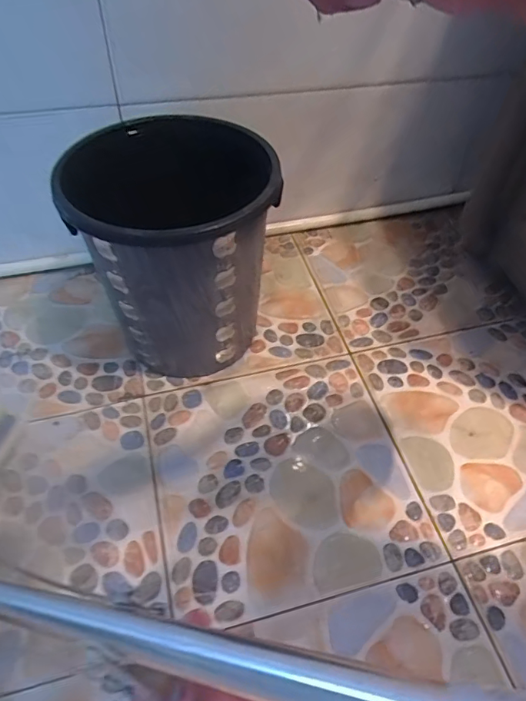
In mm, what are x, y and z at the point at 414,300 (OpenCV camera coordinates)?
(245, -82, 777)

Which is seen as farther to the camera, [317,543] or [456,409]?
[456,409]

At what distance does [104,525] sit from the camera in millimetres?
543

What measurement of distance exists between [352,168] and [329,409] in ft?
1.491

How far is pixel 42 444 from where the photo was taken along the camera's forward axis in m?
0.607

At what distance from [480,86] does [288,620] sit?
832mm

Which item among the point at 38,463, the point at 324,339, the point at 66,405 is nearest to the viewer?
the point at 38,463

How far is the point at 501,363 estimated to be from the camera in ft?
2.259

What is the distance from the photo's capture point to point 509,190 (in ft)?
2.180

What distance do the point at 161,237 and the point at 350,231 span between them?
0.521 m

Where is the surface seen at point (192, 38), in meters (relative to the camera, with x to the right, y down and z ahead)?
(-0.076, -0.340, 0.521)

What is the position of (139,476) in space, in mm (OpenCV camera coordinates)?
(-149, 153, 578)

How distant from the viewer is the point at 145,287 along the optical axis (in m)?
0.519

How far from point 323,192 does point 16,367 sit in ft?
1.935

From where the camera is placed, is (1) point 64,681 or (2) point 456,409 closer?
(1) point 64,681

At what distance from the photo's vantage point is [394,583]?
1.652 feet

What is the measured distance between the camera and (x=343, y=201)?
89.2cm

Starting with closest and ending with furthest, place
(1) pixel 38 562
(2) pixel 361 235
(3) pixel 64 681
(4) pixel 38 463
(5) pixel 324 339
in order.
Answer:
(3) pixel 64 681, (1) pixel 38 562, (4) pixel 38 463, (5) pixel 324 339, (2) pixel 361 235

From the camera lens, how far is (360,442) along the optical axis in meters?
0.616

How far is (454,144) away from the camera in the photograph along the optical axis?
2.793 ft

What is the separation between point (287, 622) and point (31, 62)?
67.2 centimetres

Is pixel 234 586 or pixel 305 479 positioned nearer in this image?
pixel 234 586

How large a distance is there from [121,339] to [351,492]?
1.277 ft
